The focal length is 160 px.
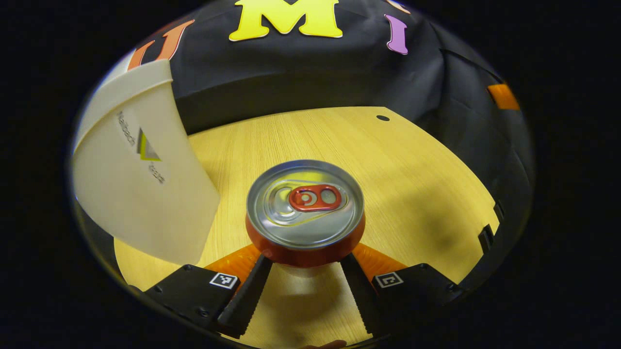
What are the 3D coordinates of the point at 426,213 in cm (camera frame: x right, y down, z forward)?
(22.0, 7.5, 22.5)

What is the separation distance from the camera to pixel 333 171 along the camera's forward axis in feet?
0.320

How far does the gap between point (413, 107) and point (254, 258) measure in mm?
760

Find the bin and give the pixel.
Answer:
(140,184)

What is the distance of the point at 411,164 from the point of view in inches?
12.85

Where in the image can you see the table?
[417, 184]

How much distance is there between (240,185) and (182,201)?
0.446 ft

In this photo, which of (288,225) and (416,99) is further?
(416,99)

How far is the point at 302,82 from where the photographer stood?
14.52 inches

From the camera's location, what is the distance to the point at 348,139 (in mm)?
385

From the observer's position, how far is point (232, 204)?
0.246 metres

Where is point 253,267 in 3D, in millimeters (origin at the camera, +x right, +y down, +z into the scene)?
(-39, 72, 87)

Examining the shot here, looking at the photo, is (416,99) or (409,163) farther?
(416,99)

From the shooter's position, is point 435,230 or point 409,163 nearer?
point 435,230

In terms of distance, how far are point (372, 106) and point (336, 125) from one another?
0.243 meters

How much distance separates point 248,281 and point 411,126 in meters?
0.660

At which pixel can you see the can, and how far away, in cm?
(305, 214), 8.4 cm

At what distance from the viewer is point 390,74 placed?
15.70 inches

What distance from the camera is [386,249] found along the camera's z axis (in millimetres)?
185

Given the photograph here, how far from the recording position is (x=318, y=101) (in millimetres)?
447
